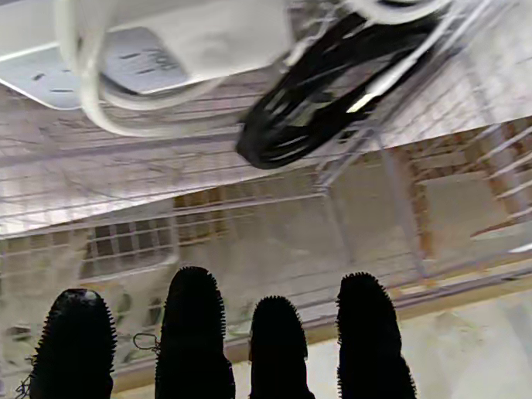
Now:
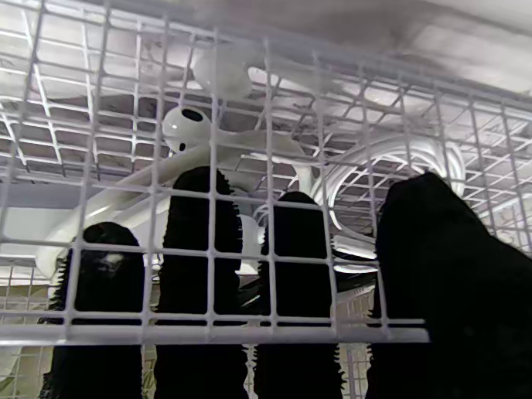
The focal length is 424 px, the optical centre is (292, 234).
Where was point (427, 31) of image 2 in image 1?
out of view
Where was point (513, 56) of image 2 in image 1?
out of view
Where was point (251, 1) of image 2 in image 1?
out of view
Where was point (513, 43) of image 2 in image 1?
out of view
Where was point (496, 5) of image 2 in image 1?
out of view
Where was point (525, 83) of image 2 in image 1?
out of view
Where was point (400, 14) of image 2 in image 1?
out of view
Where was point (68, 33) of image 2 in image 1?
out of view
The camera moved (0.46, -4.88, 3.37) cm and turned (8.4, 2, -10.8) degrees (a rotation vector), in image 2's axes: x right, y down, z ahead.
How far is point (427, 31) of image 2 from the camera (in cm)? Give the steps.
Same point in image 1: out of view, so can't triangulate
Depth ~ 14.8 cm
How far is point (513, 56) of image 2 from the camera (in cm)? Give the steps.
Same point in image 1: out of view, so can't triangulate
Depth ~ 16.3 cm
